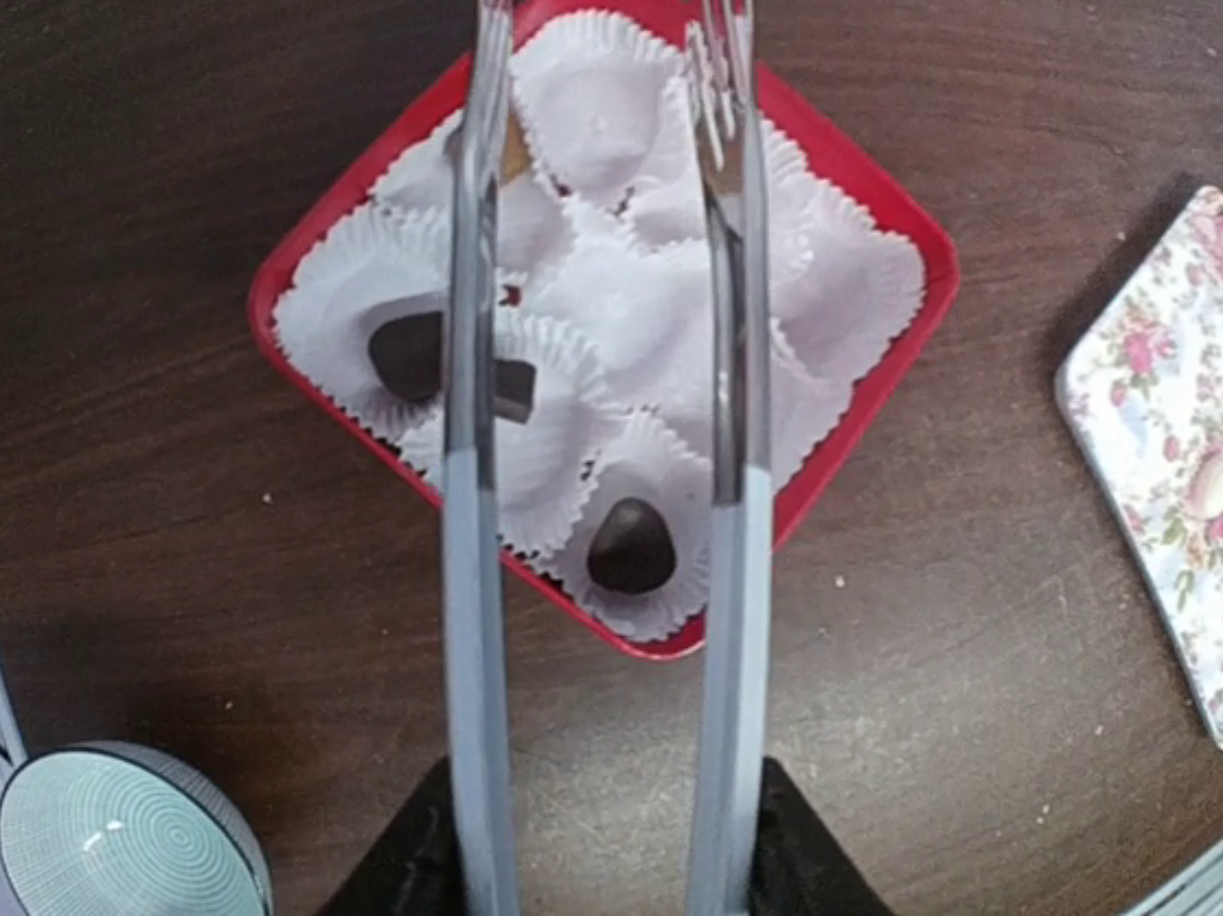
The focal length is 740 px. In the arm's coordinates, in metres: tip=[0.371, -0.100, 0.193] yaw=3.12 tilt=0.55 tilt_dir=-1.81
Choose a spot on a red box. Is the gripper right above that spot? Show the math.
Red box: pixel (936, 268)
Going straight down, the gripper lands at: (540, 606)
Error right in the picture ≈ 0.142 m
Error up in the picture ≈ 0.126 m
Picture right, in the arm's axes = (cos(yaw), sin(yaw)) = (cos(3.12), sin(3.12)) = (-1.000, 0.022)
Picture up, in the arm's axes = (-sin(yaw), cos(yaw)) = (-0.022, -1.000)
Move = error right * picture right + error up * picture up = 0.142 * (-1.000, 0.022) + 0.126 * (-0.022, -1.000) = (-0.145, -0.123) m
Goal = tip + move = (0.371, -0.100) + (-0.145, -0.123) = (0.226, -0.223) m
Distance to move = sqrt((-0.145)^2 + (-0.123)^2) = 0.190 m
Lined up (within 0.02 m)? 0.190 >= 0.02, so no
